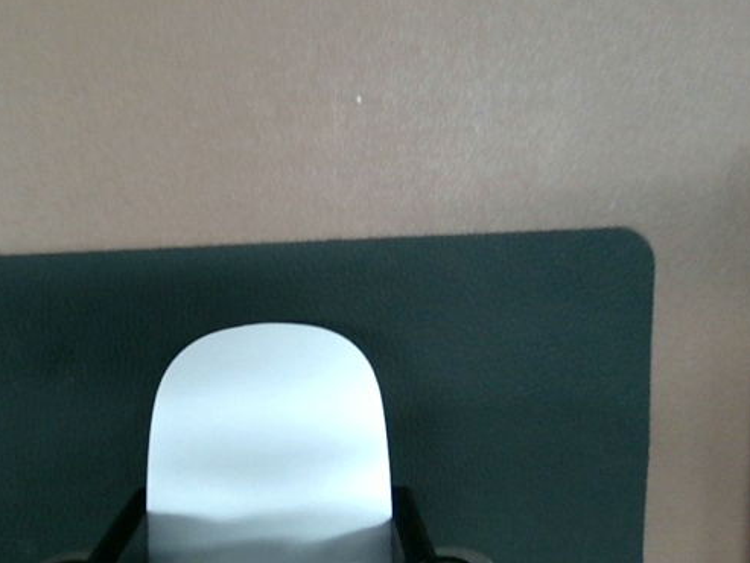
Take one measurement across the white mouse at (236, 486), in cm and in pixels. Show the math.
Physical size ~ 5.6 cm
Edges: (146, 486), (391, 486)
Size in the image = 391 - 146 = 245 px
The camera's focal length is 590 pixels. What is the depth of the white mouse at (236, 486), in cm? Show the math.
Depth = focal length * physical size / size in the image = 590 * 5.6 / 245 = 13.5 cm
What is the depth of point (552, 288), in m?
0.16
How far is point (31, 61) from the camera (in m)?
0.14
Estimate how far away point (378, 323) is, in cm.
15.8
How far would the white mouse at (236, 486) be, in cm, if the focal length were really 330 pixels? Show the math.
Depth = focal length * physical size / size in the image = 330 * 5.6 / 245 = 7.5 cm
